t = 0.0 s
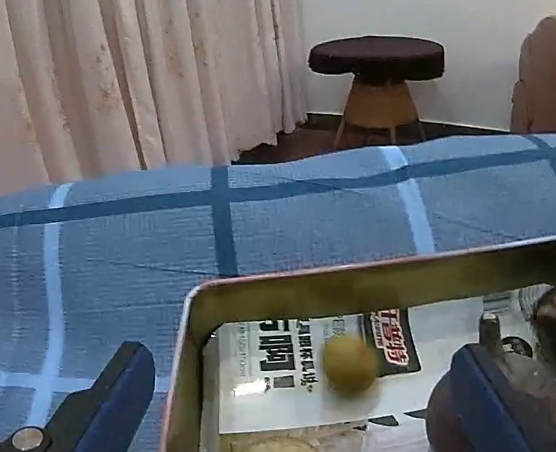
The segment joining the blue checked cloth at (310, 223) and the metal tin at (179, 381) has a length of 4 inches.
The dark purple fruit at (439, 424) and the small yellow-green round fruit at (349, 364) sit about 2 inches from each other.
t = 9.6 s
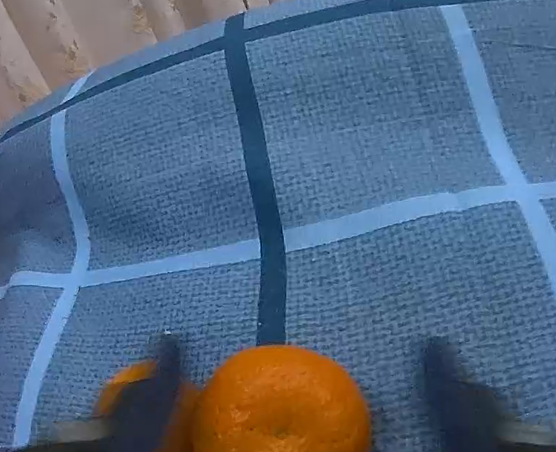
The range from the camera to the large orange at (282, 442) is 4 inches.
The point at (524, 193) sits 6 inches from the camera.
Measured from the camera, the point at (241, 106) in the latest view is 8 inches away.
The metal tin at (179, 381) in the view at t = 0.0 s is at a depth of 6 inches.
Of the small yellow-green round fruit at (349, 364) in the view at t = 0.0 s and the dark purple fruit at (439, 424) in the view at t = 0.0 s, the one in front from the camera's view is the dark purple fruit.
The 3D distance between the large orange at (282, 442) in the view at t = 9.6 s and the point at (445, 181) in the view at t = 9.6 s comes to 5 inches.
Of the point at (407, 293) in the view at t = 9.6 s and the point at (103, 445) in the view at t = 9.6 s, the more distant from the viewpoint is the point at (407, 293) in the view at t = 9.6 s.
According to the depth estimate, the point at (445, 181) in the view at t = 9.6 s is 7 inches from the camera.
